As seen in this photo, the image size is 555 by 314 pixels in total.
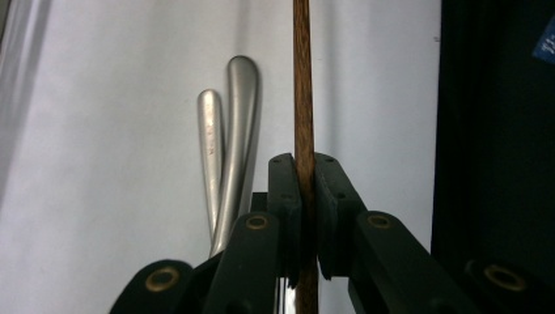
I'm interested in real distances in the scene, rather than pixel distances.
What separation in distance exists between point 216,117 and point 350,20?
9.8 centimetres

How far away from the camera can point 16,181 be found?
163 mm

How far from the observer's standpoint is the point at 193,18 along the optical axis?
173mm

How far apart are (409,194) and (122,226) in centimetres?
15.9

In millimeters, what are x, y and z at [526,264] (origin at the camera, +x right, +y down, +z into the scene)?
(154, 66, 174)

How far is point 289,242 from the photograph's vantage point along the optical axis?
7.7cm

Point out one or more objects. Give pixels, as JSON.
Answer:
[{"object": "brown chopstick", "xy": [301, 84]}]

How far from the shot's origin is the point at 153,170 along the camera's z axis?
0.529 feet

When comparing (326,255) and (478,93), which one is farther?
(478,93)

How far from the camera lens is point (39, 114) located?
16.8 cm

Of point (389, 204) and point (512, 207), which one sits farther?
point (512, 207)

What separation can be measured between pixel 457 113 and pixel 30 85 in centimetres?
27.1

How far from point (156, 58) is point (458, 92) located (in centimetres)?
19.3

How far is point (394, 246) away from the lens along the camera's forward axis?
0.061m

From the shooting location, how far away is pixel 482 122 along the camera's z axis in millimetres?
184

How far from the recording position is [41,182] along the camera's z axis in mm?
163

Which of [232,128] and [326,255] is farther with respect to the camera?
[232,128]

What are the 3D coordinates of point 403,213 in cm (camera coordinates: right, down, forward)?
(6.8, 3.0, 15.3)
